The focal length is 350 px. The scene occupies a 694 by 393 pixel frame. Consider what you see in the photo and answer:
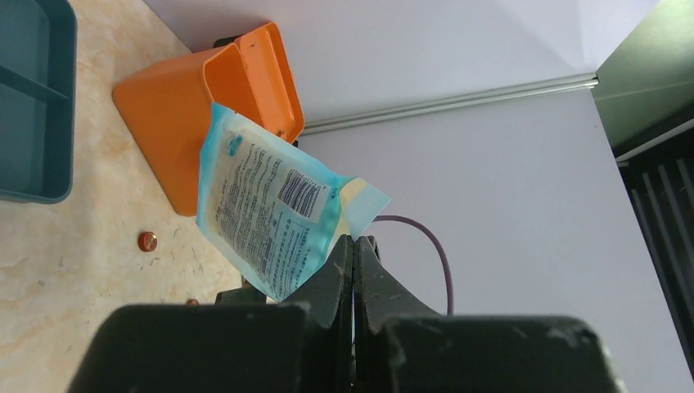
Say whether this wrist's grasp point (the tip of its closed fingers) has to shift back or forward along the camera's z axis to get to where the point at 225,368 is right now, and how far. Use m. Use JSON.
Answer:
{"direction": "back", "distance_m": 0.119}

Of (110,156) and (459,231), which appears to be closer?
(110,156)

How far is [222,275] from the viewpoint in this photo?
2.075 feet

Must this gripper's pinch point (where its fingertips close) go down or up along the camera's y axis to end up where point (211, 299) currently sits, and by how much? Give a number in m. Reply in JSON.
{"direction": "down", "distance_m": 0.152}

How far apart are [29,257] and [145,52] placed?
33.3 cm

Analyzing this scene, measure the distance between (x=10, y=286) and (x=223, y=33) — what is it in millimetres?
524

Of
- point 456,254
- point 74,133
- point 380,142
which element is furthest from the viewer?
point 380,142

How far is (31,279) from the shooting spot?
0.992 ft

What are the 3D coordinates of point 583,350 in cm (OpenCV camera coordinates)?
(2.0, 1.3, 3.0)

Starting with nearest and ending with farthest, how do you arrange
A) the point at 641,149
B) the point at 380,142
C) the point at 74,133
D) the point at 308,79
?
the point at 74,133 → the point at 308,79 → the point at 380,142 → the point at 641,149

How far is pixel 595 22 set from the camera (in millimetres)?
759

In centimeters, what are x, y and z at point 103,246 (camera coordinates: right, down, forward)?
(-27.3, 5.4, 38.2)

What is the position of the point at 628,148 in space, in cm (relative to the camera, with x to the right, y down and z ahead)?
(155.1, -26.9, 196.2)

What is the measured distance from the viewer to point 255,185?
176 mm

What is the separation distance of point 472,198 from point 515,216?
0.118 meters

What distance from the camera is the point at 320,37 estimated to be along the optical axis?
0.703m

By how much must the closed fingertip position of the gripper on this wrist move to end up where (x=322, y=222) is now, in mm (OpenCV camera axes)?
(-13, -8, 4)

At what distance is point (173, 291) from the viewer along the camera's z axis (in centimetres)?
49.2

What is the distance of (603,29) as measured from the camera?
787mm

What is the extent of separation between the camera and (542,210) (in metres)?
0.923

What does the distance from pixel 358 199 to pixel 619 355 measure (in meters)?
0.992

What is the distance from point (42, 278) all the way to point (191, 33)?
0.481 metres

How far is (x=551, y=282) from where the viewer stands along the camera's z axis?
34.64 inches

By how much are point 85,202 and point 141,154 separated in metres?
0.117

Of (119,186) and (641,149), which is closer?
(119,186)

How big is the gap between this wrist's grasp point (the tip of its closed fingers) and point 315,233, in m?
0.018

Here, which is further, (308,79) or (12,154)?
(308,79)
